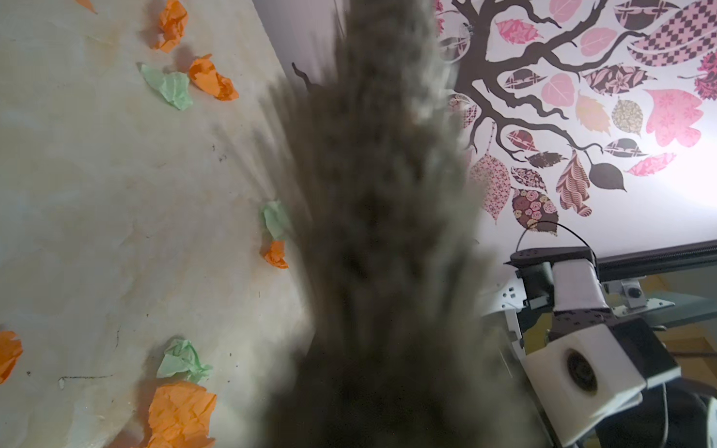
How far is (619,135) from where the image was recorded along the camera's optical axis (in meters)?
0.609

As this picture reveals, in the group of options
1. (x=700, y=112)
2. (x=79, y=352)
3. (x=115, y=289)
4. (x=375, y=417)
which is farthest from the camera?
(x=700, y=112)

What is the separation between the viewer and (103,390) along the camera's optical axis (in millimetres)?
270

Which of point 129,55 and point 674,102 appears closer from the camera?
point 129,55

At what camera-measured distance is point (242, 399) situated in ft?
1.274

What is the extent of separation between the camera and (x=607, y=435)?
0.221m

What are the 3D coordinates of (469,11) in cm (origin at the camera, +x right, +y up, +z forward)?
(20.0, 35.6, 56.6)

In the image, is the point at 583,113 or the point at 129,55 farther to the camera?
the point at 583,113

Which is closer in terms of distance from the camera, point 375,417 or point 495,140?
point 375,417

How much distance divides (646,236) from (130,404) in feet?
3.112

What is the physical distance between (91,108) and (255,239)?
216 millimetres

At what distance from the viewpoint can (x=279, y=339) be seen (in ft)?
1.521

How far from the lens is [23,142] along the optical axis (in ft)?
0.839

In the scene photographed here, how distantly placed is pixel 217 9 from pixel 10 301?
42.5 cm

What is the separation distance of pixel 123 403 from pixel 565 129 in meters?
0.770

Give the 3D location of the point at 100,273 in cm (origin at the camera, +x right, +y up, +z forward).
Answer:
(-21.2, -3.8, 28.4)

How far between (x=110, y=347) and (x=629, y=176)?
874 millimetres

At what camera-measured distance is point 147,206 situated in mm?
331

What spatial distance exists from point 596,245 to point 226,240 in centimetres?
79.9

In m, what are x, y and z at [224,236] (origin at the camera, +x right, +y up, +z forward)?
(-0.163, -0.014, 0.409)

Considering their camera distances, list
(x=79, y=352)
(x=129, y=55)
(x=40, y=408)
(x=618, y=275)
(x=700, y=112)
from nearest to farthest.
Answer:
(x=40, y=408), (x=79, y=352), (x=129, y=55), (x=700, y=112), (x=618, y=275)

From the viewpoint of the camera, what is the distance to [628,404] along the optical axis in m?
0.149

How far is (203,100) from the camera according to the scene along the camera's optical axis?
0.425 metres
